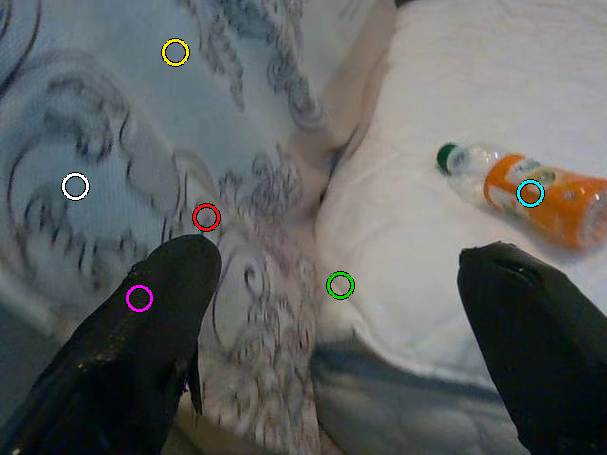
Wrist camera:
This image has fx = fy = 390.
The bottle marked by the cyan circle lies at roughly 33.9 cm from the camera.
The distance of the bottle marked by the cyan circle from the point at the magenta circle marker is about 35.3 cm.
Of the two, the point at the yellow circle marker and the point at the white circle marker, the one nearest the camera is the point at the white circle marker.
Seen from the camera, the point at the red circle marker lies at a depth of 24.3 cm.
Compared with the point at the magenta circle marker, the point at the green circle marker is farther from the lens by 30.1 cm.
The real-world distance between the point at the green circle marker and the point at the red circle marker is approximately 17.0 cm.
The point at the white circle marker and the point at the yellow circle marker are 12.1 cm apart.
